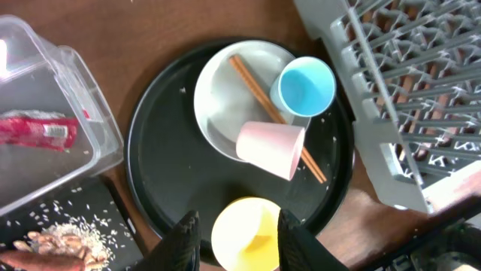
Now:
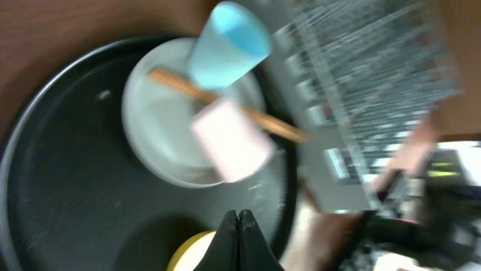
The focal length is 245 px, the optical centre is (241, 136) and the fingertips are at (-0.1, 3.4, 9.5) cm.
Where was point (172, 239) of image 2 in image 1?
[227, 195]
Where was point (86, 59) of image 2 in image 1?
[171, 67]
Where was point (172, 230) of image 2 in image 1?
[228, 189]
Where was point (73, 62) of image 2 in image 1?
[163, 70]
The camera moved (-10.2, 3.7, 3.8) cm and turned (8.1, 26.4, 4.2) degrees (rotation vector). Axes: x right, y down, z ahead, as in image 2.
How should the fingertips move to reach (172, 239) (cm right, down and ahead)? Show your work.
Same point in image 1: (227, 195)
Lens distortion: small
Corrected for the turn = (227, 195) rotated by (-8.1, -26.4, -4.2) degrees = (104, 252)
Shift in x = 104 - 172 = -68 px
Pixels from centre = 104 - 241 = -137 px
Depth = (focal length × move right - pixels from centre × move ahead) / shift = (245 × (-10.2) - (-137) × 3.8) / (-68) = (-2499 - (-520.6)) / (-68) = -1978.4 / (-68) = 29.1 cm
Right of the camera ≈ -8.3 cm
Down from the camera ≈ 12.4 cm
Offset = (right, down, depth) - fingertips = (-8.3, 12.4, 29.1) - (-0.1, 3.4, 9.5) = (-8.2, 9.0, 19.6) cm
Between the fingers? no
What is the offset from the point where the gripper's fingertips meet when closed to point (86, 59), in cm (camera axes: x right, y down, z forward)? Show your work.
Same point in image 1: (171, 67)
Lens distortion: small
Corrected for the turn = (171, 67) rotated by (-8.1, -26.4, -4.2) degrees = (18, 100)
Shift in x = 18 - 86 = -68 px
Pixels from centre = 18 - 241 = -223 px
Depth = (focal length × move right - pixels from centre × move ahead) / shift = (245 × (-10.2) - (-223) × 3.8) / (-68) = (-2499 - (-847.4)) / (-68) = -1651.6 / (-68) = 24.3 cm
Right of the camera = (x - centre x) × depth / focal length = (86 - 241) × 24.3 / 245 = -15.4 cm
Down from the camera = (y - centre y) × depth / focal length = (59 - 136) × 24.3 / 245 = -7.6 cm
Offset = (right, down, depth) - fingertips = (-15.4, -7.6, 24.3) - (-0.1, 3.4, 9.5) = (-15.3, -11.0, 14.8) cm
Between the fingers? no
